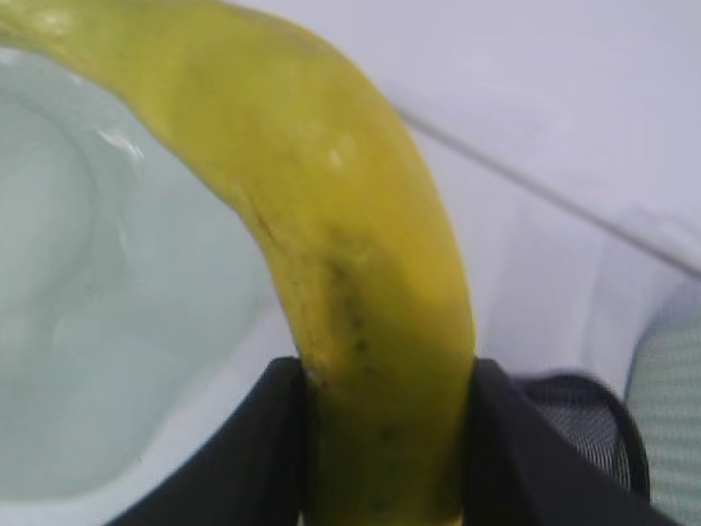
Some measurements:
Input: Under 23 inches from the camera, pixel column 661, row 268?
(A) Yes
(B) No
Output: A
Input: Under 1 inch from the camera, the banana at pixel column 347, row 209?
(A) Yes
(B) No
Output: B
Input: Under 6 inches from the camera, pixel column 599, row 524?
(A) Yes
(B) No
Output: A
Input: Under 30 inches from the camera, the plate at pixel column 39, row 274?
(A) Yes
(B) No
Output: A
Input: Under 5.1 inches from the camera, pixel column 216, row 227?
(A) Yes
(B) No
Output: B
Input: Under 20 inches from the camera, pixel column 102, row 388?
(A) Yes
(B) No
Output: A
